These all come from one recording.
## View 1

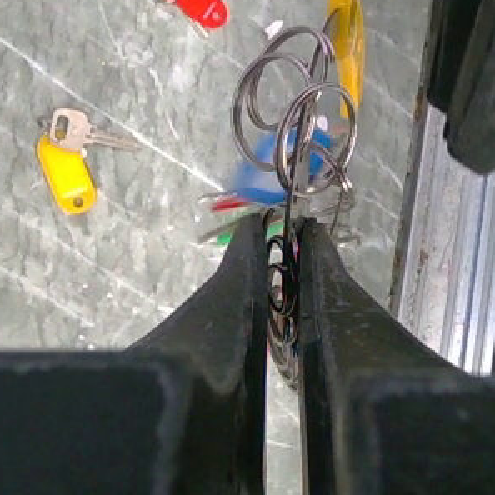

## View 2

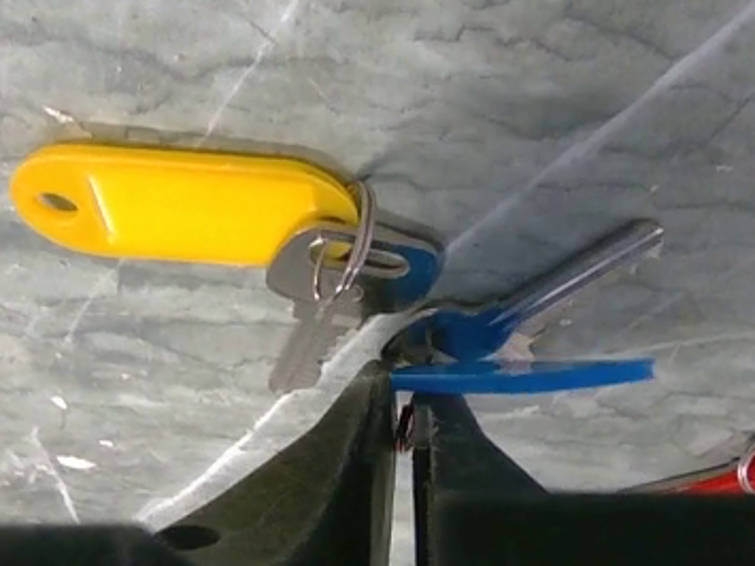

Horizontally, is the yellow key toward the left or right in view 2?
left
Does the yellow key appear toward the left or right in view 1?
left
